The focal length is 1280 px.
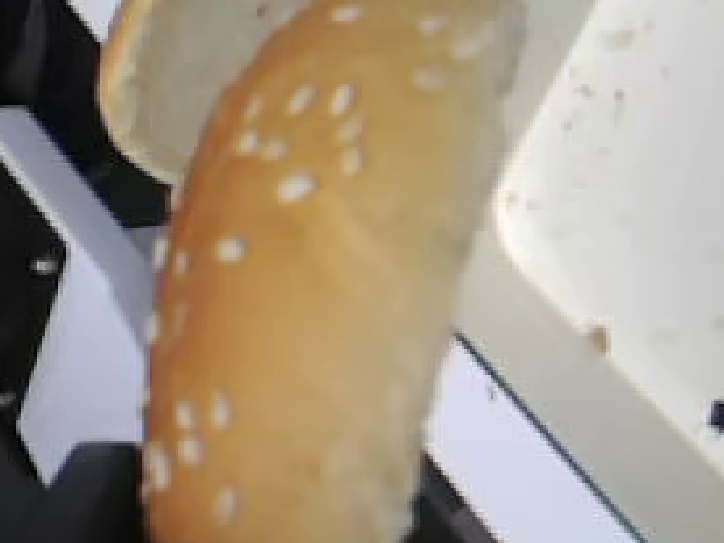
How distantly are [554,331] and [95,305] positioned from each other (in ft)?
0.647

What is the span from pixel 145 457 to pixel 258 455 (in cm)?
1.4

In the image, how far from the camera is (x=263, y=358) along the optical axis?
0.278 ft

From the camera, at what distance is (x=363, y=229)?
0.082 metres

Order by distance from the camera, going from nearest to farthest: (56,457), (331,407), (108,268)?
(331,407) < (108,268) < (56,457)

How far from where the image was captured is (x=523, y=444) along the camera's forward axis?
1.073 ft

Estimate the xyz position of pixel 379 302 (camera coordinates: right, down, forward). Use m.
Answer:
(0.001, 0.002, 0.082)

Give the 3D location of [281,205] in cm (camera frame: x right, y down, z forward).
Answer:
(-0.5, -0.4, 8.4)

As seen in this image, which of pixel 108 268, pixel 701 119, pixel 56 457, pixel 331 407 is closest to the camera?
pixel 331 407

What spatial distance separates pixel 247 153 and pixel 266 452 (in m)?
0.020

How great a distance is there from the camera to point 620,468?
29.2cm

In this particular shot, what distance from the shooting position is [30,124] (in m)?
0.501

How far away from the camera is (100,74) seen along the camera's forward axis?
0.992ft

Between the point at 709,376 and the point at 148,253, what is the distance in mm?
237

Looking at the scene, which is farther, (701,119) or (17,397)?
(17,397)

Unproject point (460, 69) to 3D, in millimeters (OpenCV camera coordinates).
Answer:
(6, -13, 84)

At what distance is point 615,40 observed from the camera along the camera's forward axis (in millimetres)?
298

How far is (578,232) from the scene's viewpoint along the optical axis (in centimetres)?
31.5

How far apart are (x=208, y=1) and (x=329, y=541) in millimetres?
225

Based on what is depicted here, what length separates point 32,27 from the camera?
5.848ft

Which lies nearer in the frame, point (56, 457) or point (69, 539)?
point (69, 539)

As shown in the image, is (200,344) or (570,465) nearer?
(200,344)
